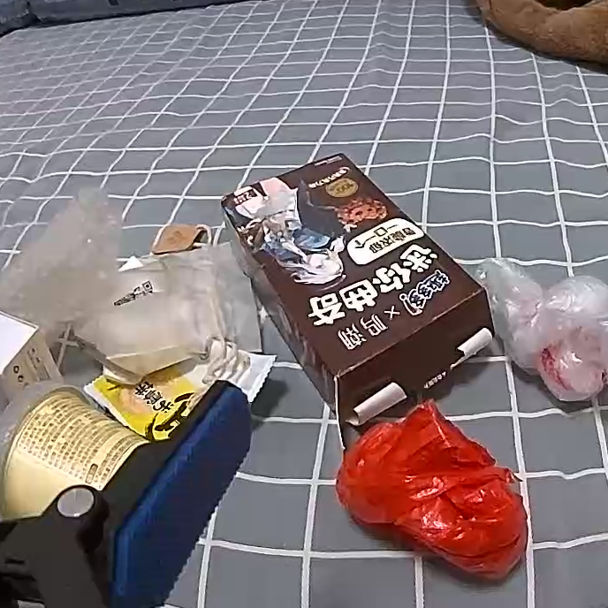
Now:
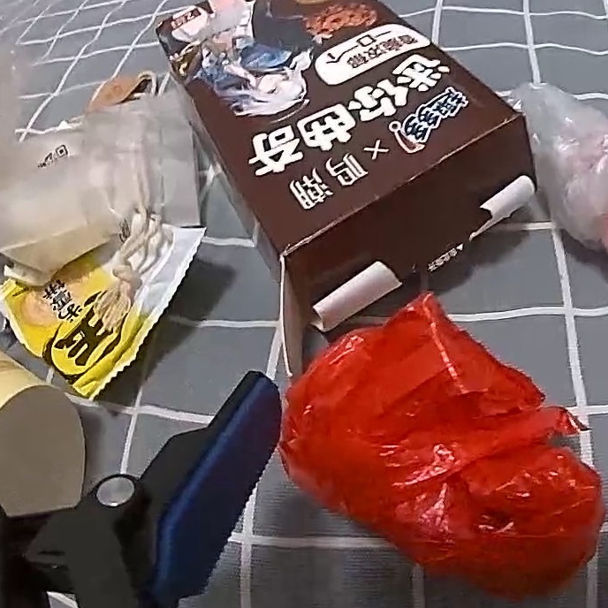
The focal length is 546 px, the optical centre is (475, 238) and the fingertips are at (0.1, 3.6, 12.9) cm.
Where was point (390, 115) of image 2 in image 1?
[399, 289]
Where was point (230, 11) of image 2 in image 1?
[279, 196]
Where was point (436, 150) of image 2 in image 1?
[429, 313]
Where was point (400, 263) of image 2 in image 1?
[407, 383]
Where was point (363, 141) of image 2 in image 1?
[383, 306]
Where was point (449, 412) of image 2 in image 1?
[441, 459]
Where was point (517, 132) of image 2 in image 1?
[481, 300]
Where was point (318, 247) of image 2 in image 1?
[358, 373]
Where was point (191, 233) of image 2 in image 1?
[261, 358]
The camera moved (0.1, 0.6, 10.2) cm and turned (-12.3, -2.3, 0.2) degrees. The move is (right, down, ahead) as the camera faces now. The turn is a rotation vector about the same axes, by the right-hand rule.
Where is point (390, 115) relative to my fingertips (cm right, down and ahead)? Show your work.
Match in image 1: (399, 289)
Lens distortion: small
With the camera's turn undone = (399, 289) rotated by (12.3, 2.3, -0.2) degrees = (421, 172)
Shift in y = 172 - 115 = 57 px
Pixels from centre = 172 - 238 = -66 px
Depth = (focal length × move down - pixels from centre × move ahead) / shift = (546 × 0.6 - (-66) × 10.2) / 57 = (327.6 - (-673.2)) / 57 = 1000.8 / 57 = 17.6 cm
Right of the camera ≈ -2.8 cm
Down from the camera ≈ -4.1 cm
Offset = (right, down, depth) - fingertips = (-2.8, -4.1, 17.6) - (0.1, 3.6, 12.9) = (-2.9, -7.7, 4.7) cm
Is that point where the fingertips would close? no
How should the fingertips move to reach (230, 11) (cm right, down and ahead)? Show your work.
Match in image 1: (279, 196)
Lens distortion: too large to triangulate
Estimated depth ≈ 20.5 cm
Right of the camera ≈ -10.6 cm
Down from the camera ≈ -9.8 cm
Offset = (right, down, depth) - fingertips = (-10.6, -9.8, 20.5) - (0.1, 3.6, 12.9) = (-10.7, -13.4, 7.6) cm
Is that point where the fingertips would close? no
